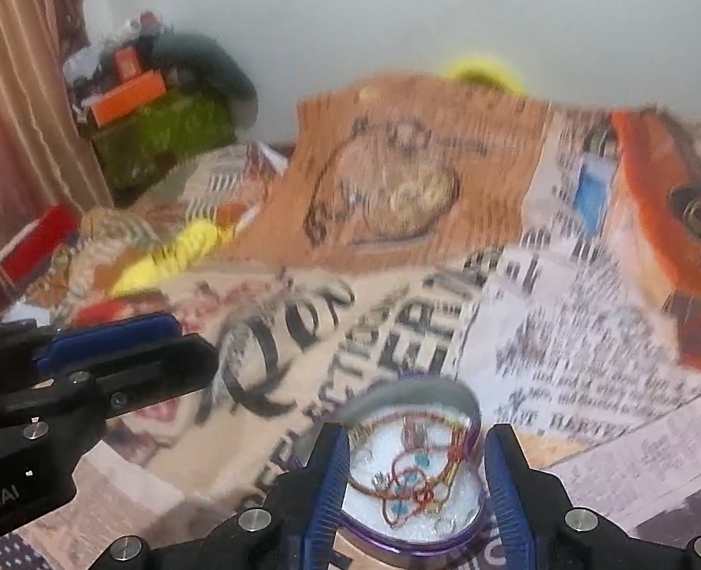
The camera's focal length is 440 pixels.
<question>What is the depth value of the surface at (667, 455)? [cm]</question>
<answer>About 17.9 centimeters</answer>
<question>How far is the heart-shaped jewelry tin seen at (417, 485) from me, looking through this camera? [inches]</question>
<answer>About 7.4 inches</answer>
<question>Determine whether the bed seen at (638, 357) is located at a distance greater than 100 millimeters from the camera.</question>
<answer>Yes</answer>
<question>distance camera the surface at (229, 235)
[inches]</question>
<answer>About 27.8 inches</answer>
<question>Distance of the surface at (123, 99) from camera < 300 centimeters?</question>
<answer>Yes</answer>
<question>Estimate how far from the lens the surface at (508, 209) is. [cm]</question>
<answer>About 45.1 centimeters</answer>
